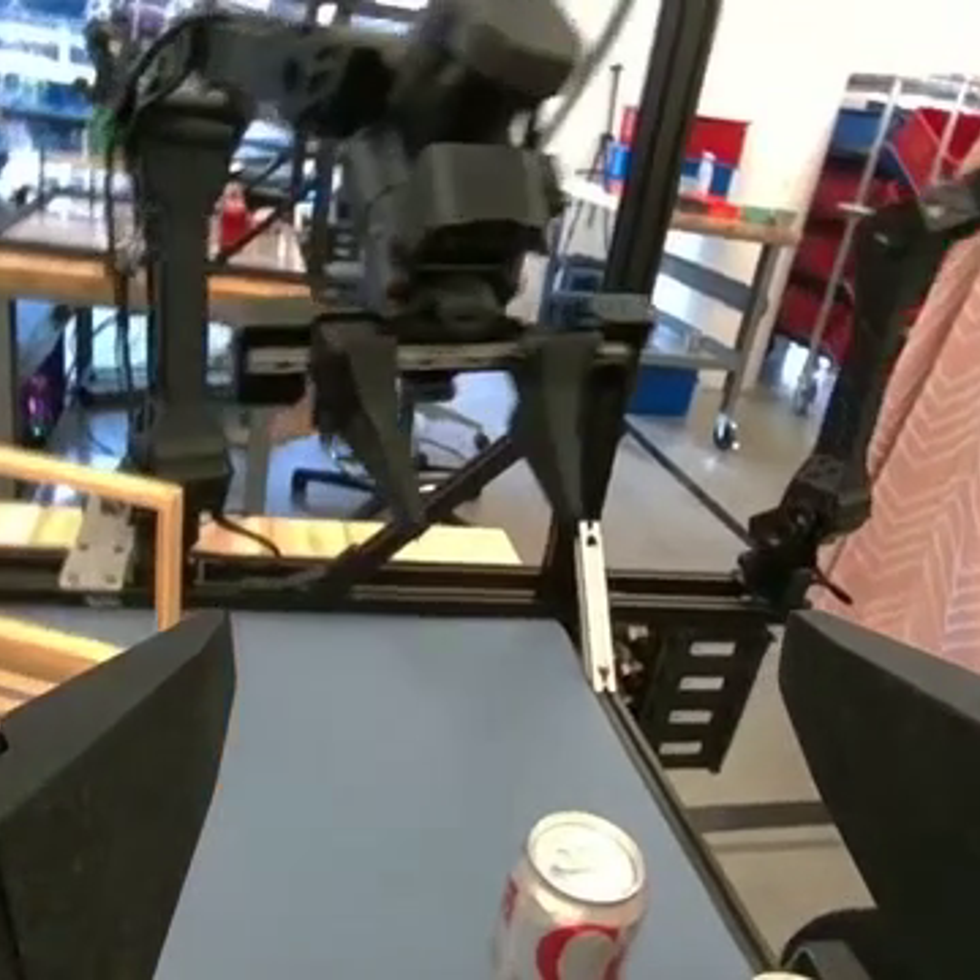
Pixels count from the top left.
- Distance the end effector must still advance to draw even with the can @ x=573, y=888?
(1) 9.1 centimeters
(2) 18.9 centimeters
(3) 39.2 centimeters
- 2
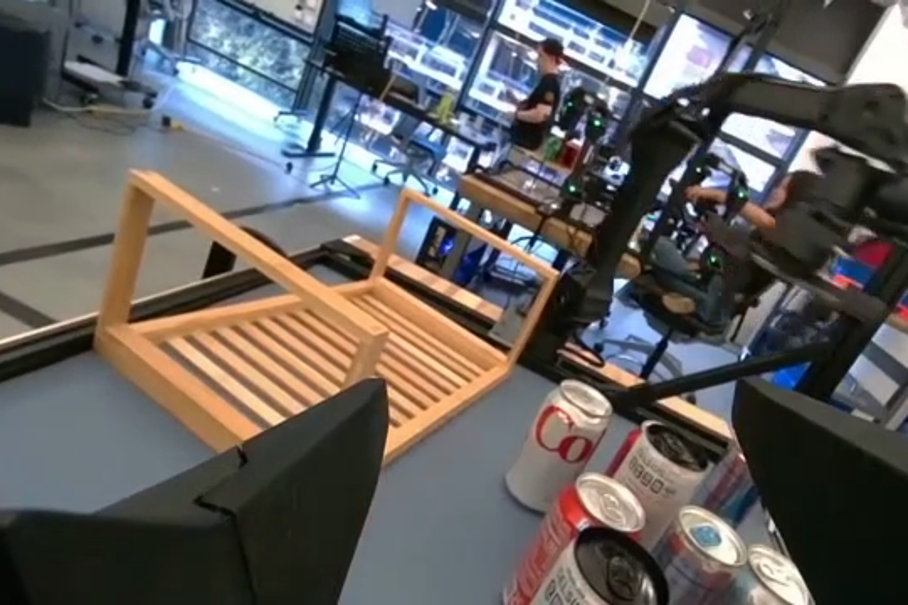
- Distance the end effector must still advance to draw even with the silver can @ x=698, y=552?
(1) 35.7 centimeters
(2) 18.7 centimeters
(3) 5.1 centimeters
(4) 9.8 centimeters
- 2
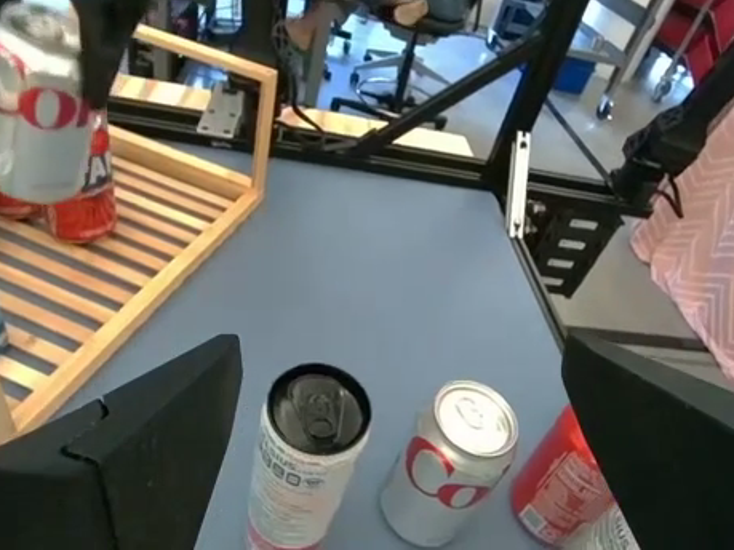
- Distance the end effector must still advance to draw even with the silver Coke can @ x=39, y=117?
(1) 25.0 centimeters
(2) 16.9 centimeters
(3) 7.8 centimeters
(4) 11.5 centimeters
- 1
